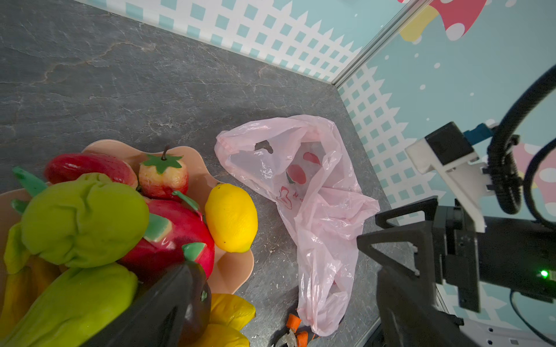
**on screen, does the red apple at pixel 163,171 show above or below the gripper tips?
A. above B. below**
A

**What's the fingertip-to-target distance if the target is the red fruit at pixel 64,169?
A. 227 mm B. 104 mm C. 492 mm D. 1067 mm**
A

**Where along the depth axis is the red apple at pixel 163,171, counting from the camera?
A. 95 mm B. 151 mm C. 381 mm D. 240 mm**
D

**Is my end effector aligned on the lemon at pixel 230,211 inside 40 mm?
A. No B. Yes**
A

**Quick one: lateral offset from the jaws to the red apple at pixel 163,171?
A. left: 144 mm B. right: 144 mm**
A

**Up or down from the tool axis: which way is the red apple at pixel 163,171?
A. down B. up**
A

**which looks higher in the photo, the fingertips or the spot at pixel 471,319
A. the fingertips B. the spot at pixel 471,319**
A

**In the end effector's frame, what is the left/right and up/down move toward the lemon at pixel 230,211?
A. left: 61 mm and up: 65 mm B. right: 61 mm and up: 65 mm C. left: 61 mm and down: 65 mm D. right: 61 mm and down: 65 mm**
C

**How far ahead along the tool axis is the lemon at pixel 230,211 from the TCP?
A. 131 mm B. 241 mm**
A

